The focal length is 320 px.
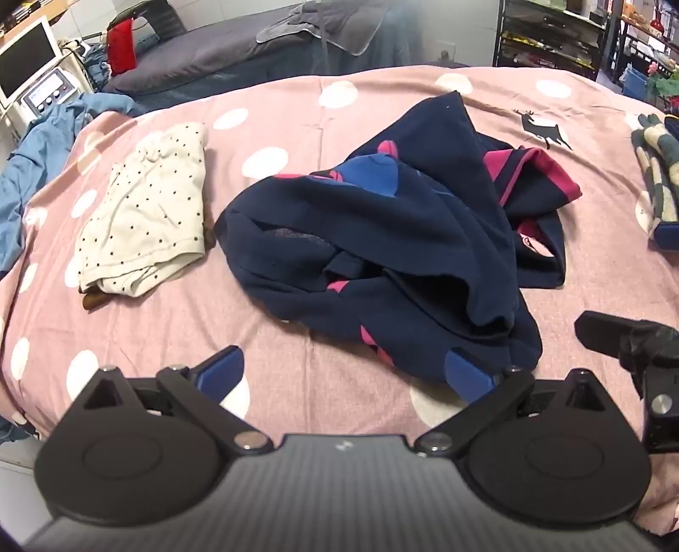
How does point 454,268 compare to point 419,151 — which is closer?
point 454,268

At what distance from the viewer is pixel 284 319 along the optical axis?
26.4 centimetres

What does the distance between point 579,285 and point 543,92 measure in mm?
398

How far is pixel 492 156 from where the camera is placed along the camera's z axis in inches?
10.23

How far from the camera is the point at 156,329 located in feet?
0.96

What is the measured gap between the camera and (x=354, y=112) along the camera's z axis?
0.46 m

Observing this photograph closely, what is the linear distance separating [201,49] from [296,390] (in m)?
1.32

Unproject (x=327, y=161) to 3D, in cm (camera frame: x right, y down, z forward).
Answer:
(-1.9, -15.0, 40.3)

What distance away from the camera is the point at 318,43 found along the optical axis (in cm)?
75.0

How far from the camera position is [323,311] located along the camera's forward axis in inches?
9.76

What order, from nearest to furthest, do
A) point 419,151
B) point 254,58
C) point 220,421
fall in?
point 220,421, point 419,151, point 254,58

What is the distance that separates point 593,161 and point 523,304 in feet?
0.91

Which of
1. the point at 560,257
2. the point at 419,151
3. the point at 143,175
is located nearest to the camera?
the point at 560,257

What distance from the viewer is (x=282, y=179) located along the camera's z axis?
1.013 feet

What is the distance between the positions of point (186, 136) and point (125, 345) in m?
0.31

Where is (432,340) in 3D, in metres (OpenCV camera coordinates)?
(0.063, 0.046, 0.209)

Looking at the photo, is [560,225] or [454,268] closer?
[454,268]

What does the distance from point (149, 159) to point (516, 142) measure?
0.55 metres

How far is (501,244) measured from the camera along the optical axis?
232 mm

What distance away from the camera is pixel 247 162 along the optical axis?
43.4cm

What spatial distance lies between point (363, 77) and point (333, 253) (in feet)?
1.37

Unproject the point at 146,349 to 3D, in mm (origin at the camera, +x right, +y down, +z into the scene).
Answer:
(-207, 80, 281)

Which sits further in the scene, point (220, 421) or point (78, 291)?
point (78, 291)
